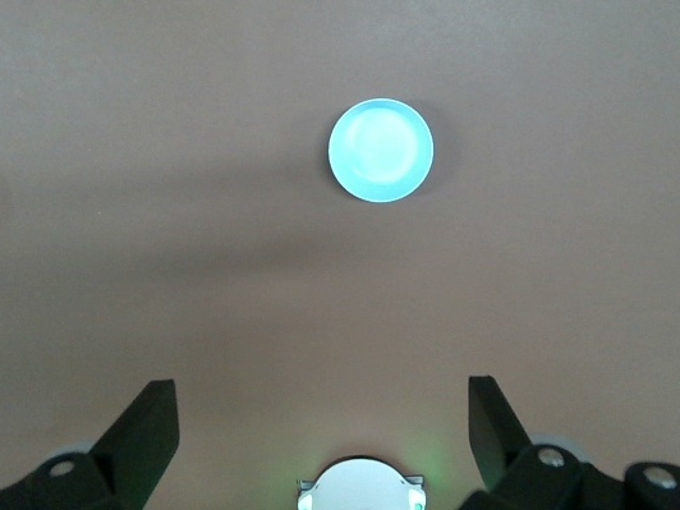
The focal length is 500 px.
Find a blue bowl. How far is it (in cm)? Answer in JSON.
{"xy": [380, 148], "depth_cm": 60.4}
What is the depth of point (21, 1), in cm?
57.6
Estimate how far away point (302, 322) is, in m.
0.671
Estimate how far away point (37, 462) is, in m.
0.744
